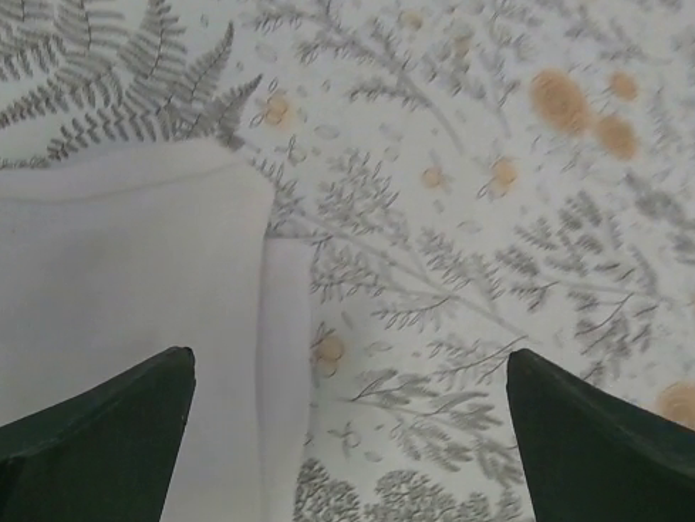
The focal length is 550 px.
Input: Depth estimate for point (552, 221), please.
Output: approximately 11.1 in
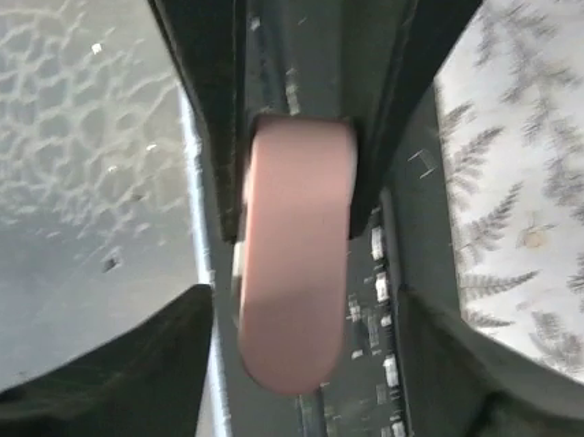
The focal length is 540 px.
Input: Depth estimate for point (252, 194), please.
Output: approximately 4.6 in
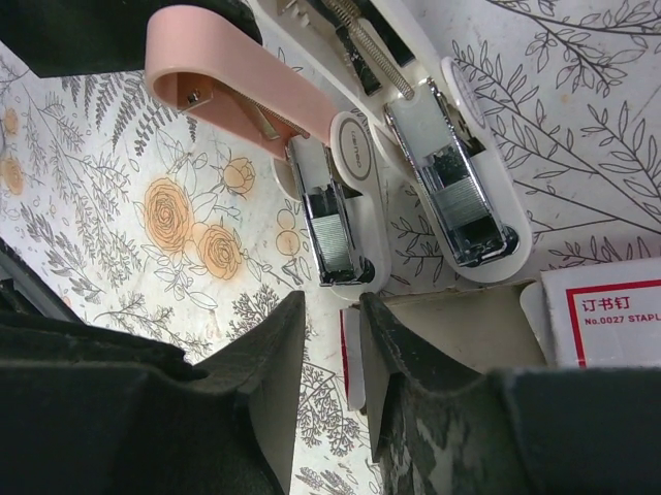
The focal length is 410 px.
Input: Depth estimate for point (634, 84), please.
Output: approximately 4.1 in
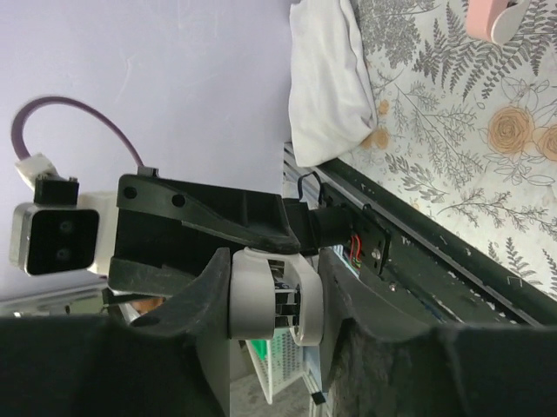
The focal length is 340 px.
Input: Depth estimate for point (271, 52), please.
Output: approximately 27.0 in
